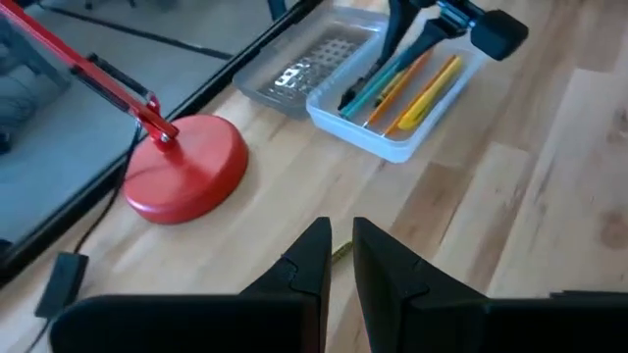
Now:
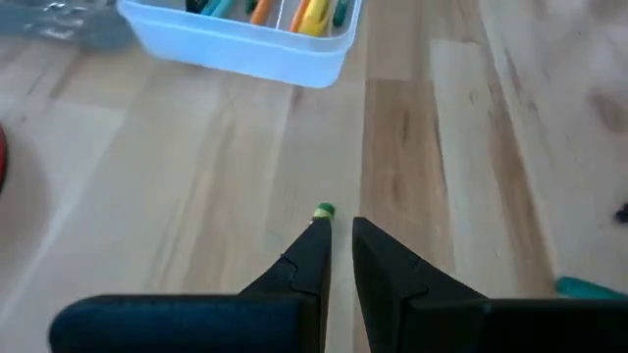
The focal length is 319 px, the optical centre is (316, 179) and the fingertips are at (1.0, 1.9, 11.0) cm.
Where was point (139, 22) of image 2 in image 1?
[313, 114]
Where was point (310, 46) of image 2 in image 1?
[388, 143]
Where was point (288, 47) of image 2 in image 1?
[377, 141]
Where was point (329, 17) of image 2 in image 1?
[421, 118]
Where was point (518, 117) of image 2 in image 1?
[525, 211]
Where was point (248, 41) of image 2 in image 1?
[358, 134]
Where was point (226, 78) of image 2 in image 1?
[348, 145]
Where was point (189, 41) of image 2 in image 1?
[332, 127]
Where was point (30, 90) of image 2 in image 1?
[261, 134]
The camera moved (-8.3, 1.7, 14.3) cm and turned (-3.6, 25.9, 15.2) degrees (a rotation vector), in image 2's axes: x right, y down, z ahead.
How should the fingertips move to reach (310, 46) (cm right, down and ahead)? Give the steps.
Same point in image 1: (388, 143)
Lens distortion: small
With the camera's turn undone = (388, 143) rotated by (3.6, -25.9, -15.2) degrees = (228, 124)
Shift in x = 228 − 310 = -82 px
Pixels from centre = 228 − 316 = -88 px
Depth = (focal length × move right − pixels from centre × move ahead) ÷ shift = (319 × (-8.3) − (-88) × 14.3) ÷ (-82) = (-2647.7 − (-1258.4)) ÷ (-82) = -1389.3 ÷ (-82) = 16.9 cm
Right of the camera = (x − centre x) × depth ÷ focal length = (310 − 316) × 16.9 ÷ 319 = -0.3 cm
Down from the camera = (y − centre y) × depth ÷ focal length = (46 − 179) × 16.9 ÷ 319 = -7.0 cm
From the fingertips = (right, down, depth) − fingertips = (-0.3, -7.0, 16.9) − (1.0, 1.9, 11.0) = (-1.3, -8.9, 5.9) cm
Would the fingertips close on that exact spot? no
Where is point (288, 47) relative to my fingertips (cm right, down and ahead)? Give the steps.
Same point in image 1: (377, 141)
Lens distortion: small
With the camera's turn undone = (377, 141) rotated by (3.6, -25.9, -15.2) degrees = (216, 124)
Shift in y = 124 − 47 = 77 px
Pixels from centre = 124 − 179 = -55 px
Depth = (focal length × move down − pixels from centre × move ahead) ÷ shift = (319 × 1.7 − (-55) × 14.3) ÷ 77 = (542.3 − (-786.5)) ÷ 77 = 1328.8 ÷ 77 = 17.3 cm
Right of the camera = (x − centre x) × depth ÷ focal length = (288 − 316) × 17.3 ÷ 319 = -1.5 cm
Down from the camera = (y − centre y) × depth ÷ focal length = (47 − 179) × 17.3 ÷ 319 = -7.2 cm
From the fingertips = (right, down, depth) − fingertips = (-1.5, -7.2, 17.3) − (1.0, 1.9, 11.0) = (-2.5, -9.1, 6.3) cm
Would the fingertips close on that exact spot? no
